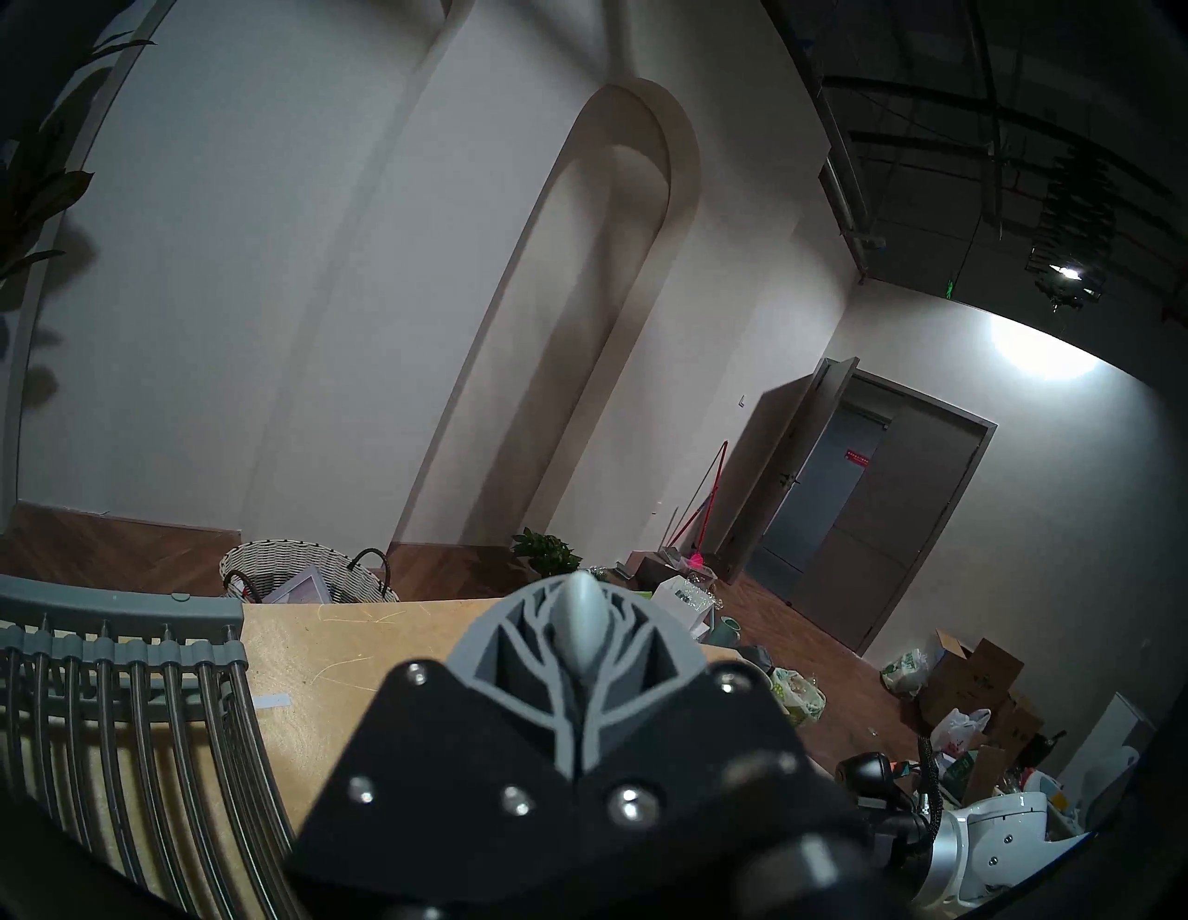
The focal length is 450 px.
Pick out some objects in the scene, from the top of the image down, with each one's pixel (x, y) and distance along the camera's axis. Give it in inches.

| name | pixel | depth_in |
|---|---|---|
| gray door | [810, 420] | 156.4 |
| gray door | [919, 465] | 136.1 |
| gray door | [834, 467] | 169.0 |
| green potted plant | [548, 556] | 79.1 |
| white woven basket | [265, 565] | 41.4 |
| brown cardboard box | [646, 571] | 110.0 |
| white plastic bag | [907, 674] | 117.2 |
| brown cardboard box | [964, 680] | 98.4 |
| white plastic bag | [803, 701] | 72.9 |
| white plastic bag | [952, 736] | 84.0 |

